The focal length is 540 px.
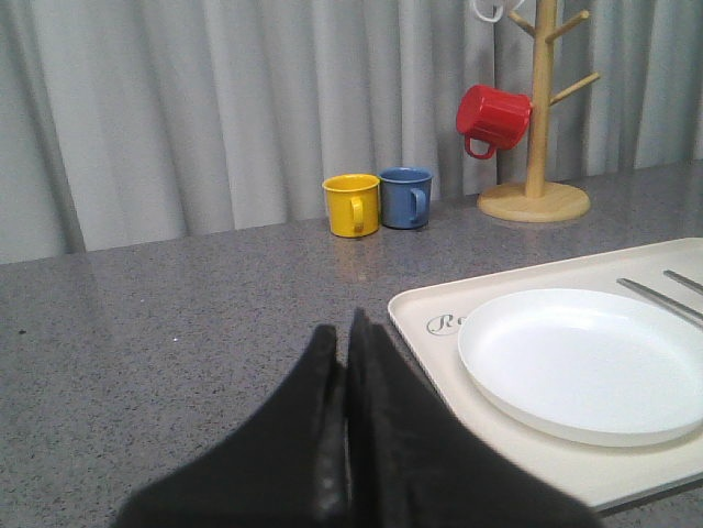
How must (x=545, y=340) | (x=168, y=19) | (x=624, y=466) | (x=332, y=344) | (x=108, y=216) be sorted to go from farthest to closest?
(x=108, y=216), (x=168, y=19), (x=545, y=340), (x=624, y=466), (x=332, y=344)

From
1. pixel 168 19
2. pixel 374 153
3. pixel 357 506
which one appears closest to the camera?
pixel 357 506

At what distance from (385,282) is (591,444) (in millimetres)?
284

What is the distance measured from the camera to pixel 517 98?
701 mm

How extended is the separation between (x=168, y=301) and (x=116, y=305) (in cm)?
5.6

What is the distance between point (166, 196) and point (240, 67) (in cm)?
20.2

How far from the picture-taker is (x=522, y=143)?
2.791 feet

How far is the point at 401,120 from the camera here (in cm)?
79.9

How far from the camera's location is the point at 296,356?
46.9cm

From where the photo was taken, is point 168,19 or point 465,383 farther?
point 168,19

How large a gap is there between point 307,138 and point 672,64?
0.587m

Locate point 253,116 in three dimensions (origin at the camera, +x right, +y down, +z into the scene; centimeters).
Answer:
(-13.6, -16.9, 73.9)

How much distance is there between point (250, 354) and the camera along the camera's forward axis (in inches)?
18.73

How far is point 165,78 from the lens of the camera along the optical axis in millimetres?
710

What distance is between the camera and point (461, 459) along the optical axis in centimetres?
6.8

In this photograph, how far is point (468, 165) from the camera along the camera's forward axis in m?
0.847

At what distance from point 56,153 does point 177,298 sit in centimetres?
29.4

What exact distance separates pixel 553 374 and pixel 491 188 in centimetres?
46.8

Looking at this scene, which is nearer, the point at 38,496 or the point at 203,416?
the point at 38,496

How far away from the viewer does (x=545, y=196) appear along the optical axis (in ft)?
2.566

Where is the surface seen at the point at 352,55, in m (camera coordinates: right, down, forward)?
(-0.001, -0.255, 0.750)

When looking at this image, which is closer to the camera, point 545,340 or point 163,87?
point 545,340

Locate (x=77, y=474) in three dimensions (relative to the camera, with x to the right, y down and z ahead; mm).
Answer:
(-182, 156, 360)
